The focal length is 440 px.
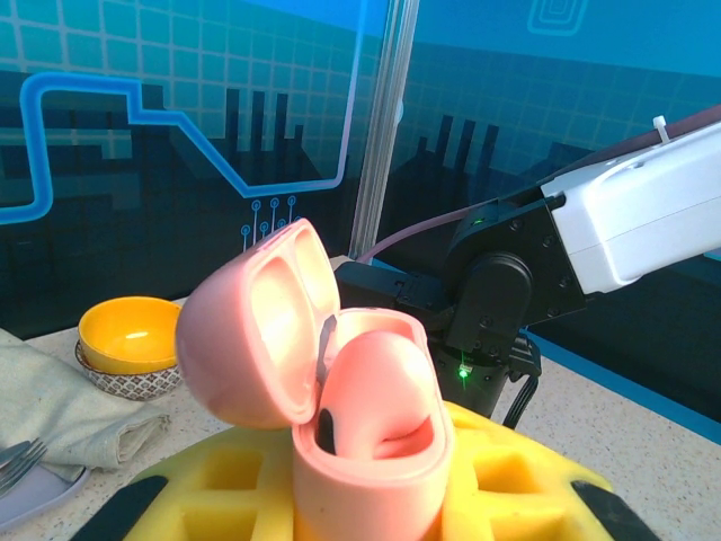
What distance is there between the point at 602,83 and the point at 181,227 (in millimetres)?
613

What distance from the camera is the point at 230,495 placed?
6.4 centimetres

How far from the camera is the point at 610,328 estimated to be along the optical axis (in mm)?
649

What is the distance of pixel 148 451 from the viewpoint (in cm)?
39.3

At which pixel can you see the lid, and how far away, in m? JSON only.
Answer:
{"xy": [254, 327], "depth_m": 0.059}

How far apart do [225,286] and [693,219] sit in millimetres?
220

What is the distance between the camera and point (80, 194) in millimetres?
501

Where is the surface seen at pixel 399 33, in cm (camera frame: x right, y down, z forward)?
(6.6, -40.4, 74.4)

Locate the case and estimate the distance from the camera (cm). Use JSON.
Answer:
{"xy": [377, 452], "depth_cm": 6.3}

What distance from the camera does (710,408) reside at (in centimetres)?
58.6

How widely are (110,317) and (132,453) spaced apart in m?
0.150

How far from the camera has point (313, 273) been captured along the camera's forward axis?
0.089 m

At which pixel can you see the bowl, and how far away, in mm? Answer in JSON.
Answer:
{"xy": [127, 339], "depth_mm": 463}

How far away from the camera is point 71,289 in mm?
531

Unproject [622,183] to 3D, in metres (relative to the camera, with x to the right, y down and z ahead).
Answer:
(0.121, -0.040, 0.201)

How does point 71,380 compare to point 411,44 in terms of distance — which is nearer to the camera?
point 71,380

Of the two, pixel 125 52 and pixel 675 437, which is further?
pixel 675 437

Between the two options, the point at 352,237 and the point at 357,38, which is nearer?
the point at 357,38

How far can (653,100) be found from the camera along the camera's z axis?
22.07 inches

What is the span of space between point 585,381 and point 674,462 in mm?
141
